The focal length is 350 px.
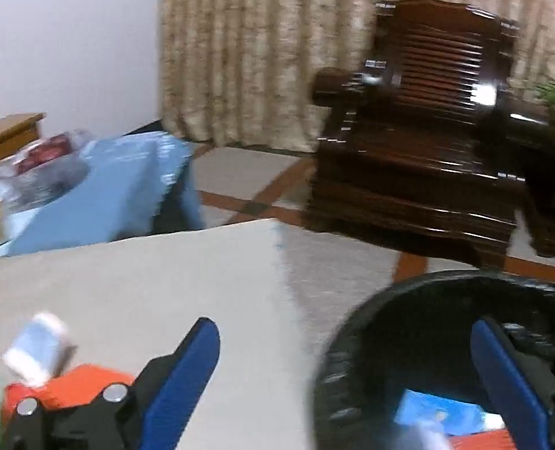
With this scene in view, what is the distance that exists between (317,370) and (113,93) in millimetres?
2270

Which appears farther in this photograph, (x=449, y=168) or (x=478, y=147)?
(x=478, y=147)

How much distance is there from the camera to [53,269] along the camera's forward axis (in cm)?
43.3

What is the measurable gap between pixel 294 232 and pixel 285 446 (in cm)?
117.6

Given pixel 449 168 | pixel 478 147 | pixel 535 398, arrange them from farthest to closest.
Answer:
pixel 478 147
pixel 449 168
pixel 535 398

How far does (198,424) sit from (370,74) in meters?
1.633

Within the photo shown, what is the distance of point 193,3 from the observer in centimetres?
198.4

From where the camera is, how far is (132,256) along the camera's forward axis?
0.454m

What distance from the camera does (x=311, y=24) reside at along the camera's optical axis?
1.795 metres

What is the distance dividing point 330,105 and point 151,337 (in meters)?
1.050

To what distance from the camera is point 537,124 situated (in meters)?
0.825

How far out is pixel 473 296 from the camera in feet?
1.148

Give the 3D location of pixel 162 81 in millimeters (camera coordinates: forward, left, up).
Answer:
(2351, 890, 1040)

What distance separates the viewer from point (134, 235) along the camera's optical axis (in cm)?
63.1

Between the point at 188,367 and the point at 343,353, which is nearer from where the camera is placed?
the point at 188,367

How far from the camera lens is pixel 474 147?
1302 mm

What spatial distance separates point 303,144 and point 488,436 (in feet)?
6.593

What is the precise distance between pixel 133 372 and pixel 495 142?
1.284 meters

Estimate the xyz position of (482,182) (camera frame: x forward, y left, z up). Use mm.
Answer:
(1012, -671, 145)

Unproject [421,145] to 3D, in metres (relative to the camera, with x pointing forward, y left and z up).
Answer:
(1.283, -0.563, 0.322)

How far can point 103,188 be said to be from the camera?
2.170ft

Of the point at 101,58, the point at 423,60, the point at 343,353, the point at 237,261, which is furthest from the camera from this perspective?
the point at 101,58
